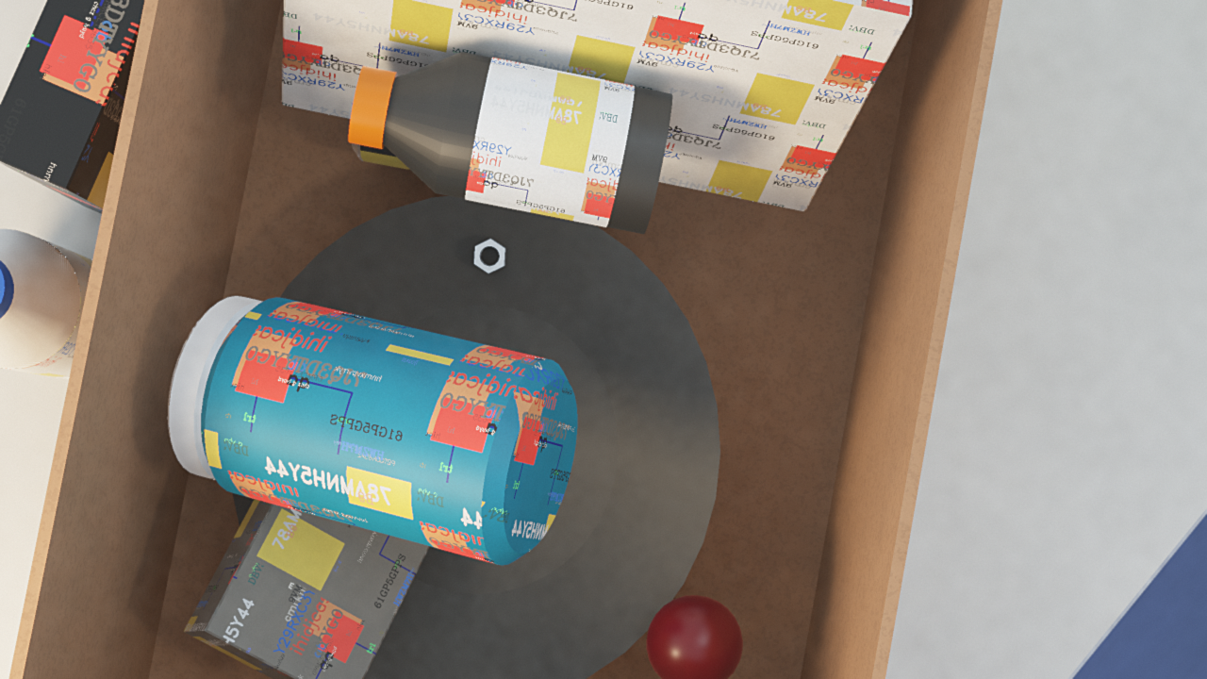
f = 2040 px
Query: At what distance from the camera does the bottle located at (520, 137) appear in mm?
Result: 760 millimetres.
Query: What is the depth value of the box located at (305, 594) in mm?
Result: 827 millimetres.
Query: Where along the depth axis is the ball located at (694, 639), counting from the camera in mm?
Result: 819 millimetres.
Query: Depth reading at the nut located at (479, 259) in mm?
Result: 876 millimetres.
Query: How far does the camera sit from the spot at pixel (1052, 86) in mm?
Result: 944 millimetres.
